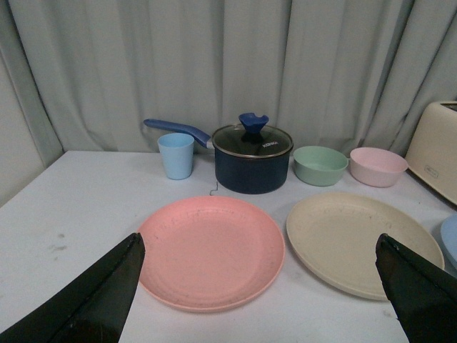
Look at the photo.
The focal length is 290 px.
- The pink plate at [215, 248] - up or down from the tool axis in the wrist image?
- down
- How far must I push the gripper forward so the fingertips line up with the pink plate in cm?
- 25.4 cm
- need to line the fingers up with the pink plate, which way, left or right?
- left
